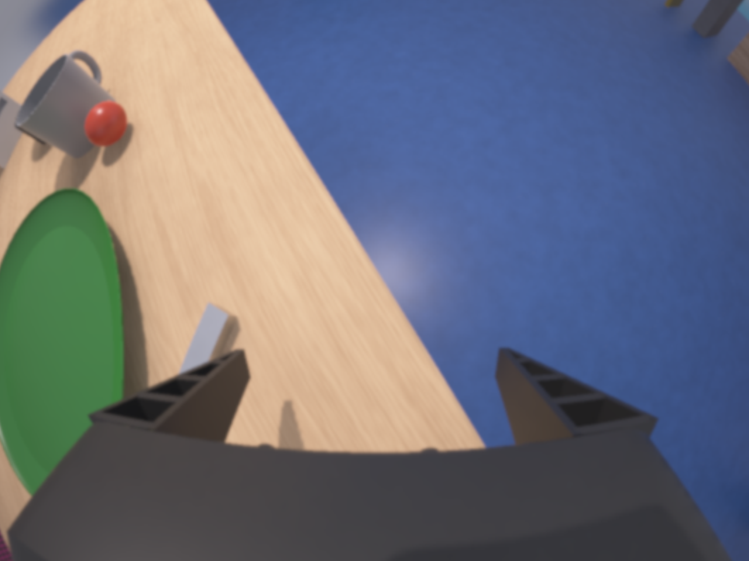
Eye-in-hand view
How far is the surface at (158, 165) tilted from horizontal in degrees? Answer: 0
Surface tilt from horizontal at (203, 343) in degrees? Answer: 0
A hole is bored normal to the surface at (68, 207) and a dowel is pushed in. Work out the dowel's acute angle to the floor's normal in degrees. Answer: 26
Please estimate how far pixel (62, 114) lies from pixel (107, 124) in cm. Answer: 5.8
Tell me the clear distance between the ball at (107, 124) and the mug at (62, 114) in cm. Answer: 1.2
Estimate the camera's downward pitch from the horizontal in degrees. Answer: 76
